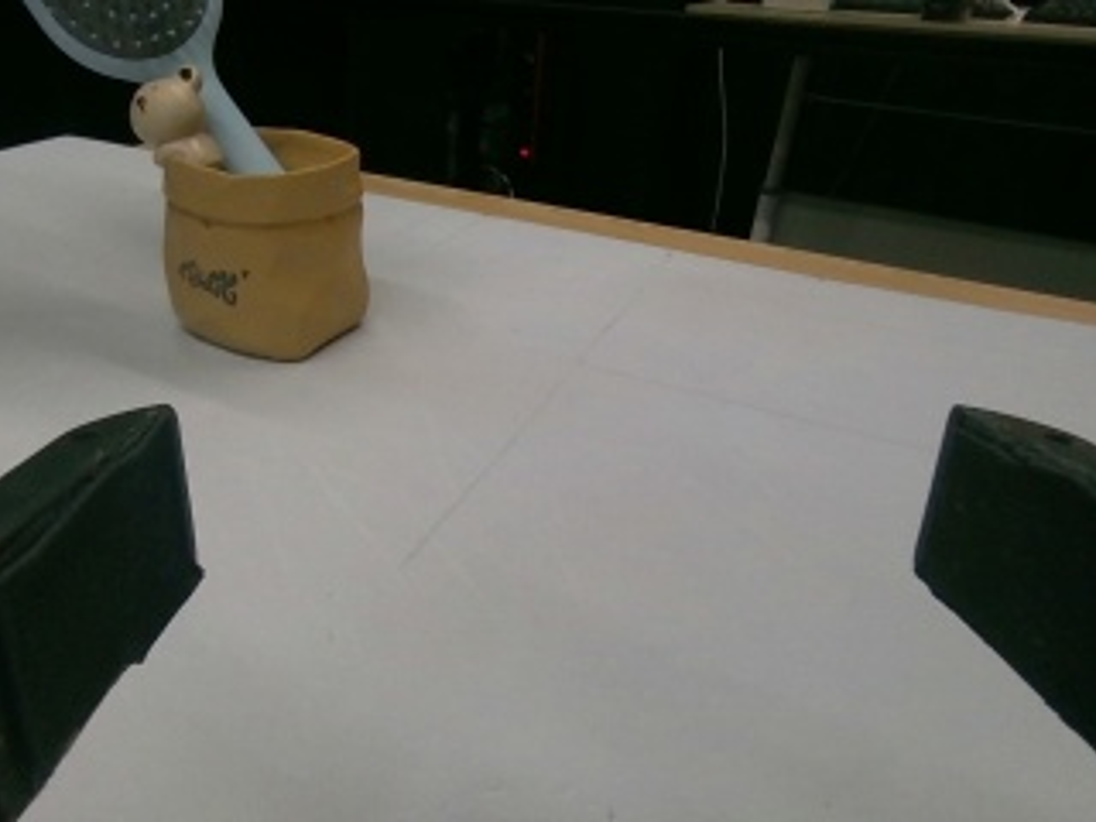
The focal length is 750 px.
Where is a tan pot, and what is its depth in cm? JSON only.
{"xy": [265, 231], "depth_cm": 27.6}
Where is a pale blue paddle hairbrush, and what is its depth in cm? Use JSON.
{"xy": [131, 39], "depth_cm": 27.8}
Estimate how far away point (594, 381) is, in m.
0.30
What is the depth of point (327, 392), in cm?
28.8
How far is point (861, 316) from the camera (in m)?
0.36
